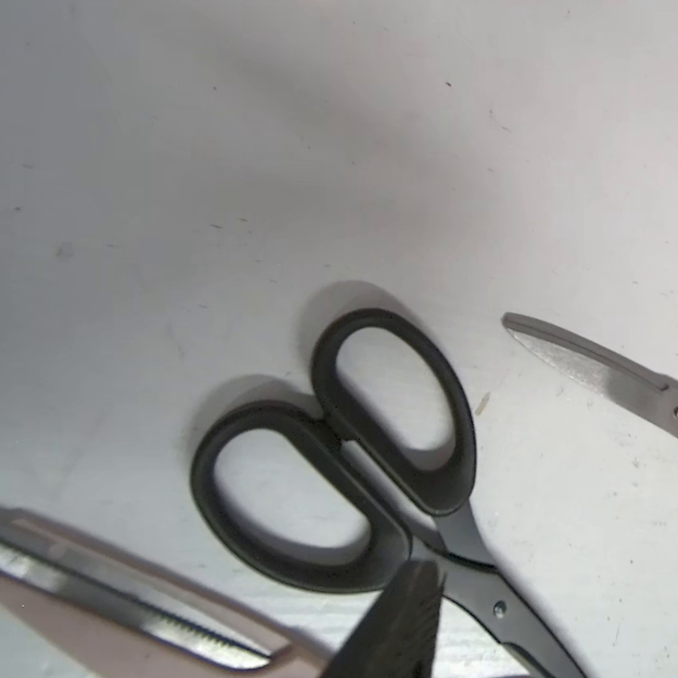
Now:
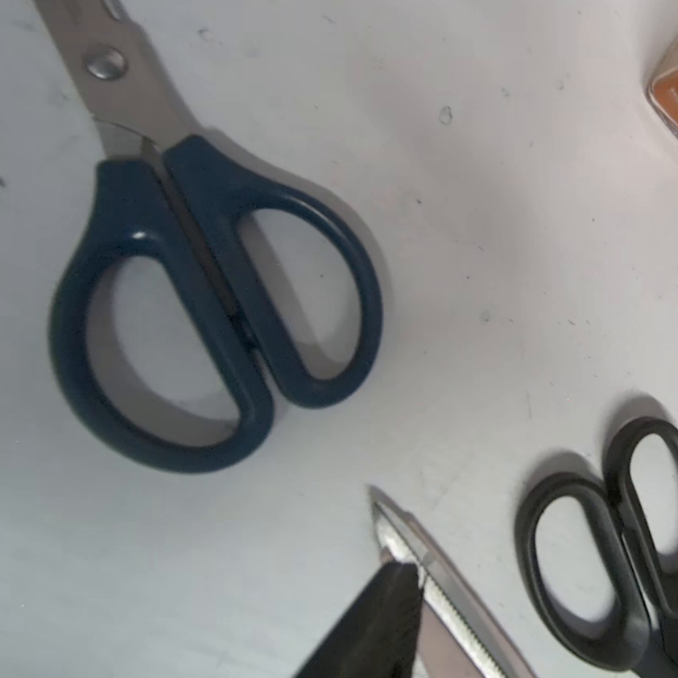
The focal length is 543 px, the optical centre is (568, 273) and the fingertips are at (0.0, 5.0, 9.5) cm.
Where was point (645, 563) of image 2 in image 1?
[388, 472]
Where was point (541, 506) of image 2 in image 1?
[212, 451]
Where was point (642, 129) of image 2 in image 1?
out of view
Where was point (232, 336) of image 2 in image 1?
out of view
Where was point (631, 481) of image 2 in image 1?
[347, 388]
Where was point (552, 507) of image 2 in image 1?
[234, 447]
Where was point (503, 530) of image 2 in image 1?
[179, 488]
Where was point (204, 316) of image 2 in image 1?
out of view
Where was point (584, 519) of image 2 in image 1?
[292, 446]
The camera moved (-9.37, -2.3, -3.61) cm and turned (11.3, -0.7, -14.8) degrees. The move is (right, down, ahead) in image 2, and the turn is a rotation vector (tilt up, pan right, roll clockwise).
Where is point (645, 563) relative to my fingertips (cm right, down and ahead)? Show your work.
Same point in image 1: (388, 472)
Lens distortion: small
Corrected for the turn = (388, 472) rotated by (-11.3, 0.7, 14.8) degrees = (317, 543)
Parallax in x = 317 - 645 = -328 px
Pixels from centre = 317 - 568 = -251 px
Depth = (focal length · move right - pixels from centre · move ahead) / parallax = (543 · (-9.37) - (-251) · (-3.61)) / (-328) = (-5087.91 - 906.11) / (-328) = -5994.02 / (-328) = 18.3 cm
Right of the camera ≈ 2.6 cm
Down from the camera ≈ 9.2 cm
From the fingertips = (right, down, depth) - fingertips = (2.6, 9.2, 18.3) - (0.0, 5.0, 9.5) = (2.6, 4.2, 8.8) cm
Would closing now pinch that exact spot? no
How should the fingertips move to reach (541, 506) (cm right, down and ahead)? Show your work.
Same point in image 1: (212, 451)
Lens distortion: small
Corrected for the turn = (212, 451) rotated by (-11.3, 0.7, 14.8) degrees = (147, 469)
Parallax in x = 147 - 541 = -394 px
Pixels from centre = 147 - 568 = -421 px
Depth = (focal length · move right - pixels from centre · move ahead) / parallax = (543 · (-9.37) - (-421) · (-3.61)) / (-394) = (-5087.91 - 1519.81) / (-394) = -6607.72 / (-394) = 16.8 cm
Right of the camera ≈ -0.8 cm
Down from the camera ≈ 6.7 cm
From the fingertips = (right, down, depth) - fingertips = (-0.8, 6.7, 16.8) - (0.0, 5.0, 9.5) = (-0.8, 1.7, 7.3) cm
Would closing now pinch that exact spot? no
